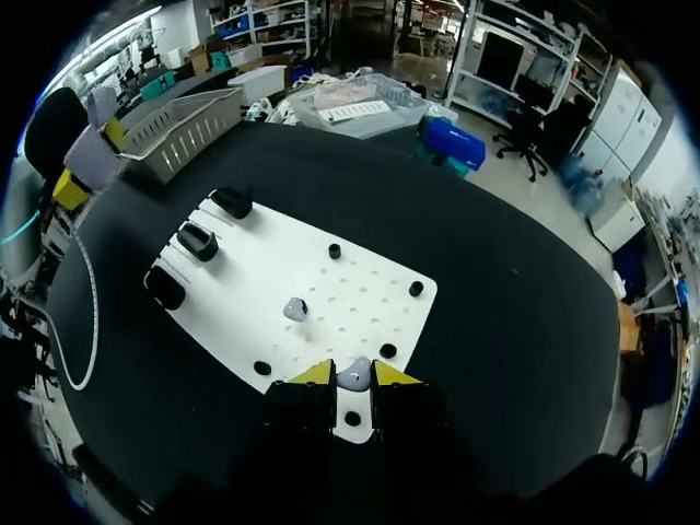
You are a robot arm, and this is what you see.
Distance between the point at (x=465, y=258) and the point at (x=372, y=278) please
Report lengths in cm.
10.8
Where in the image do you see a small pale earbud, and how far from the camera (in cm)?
(x=352, y=380), 11.2 centimeters
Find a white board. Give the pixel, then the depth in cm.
(x=273, y=273), 20.4 centimeters
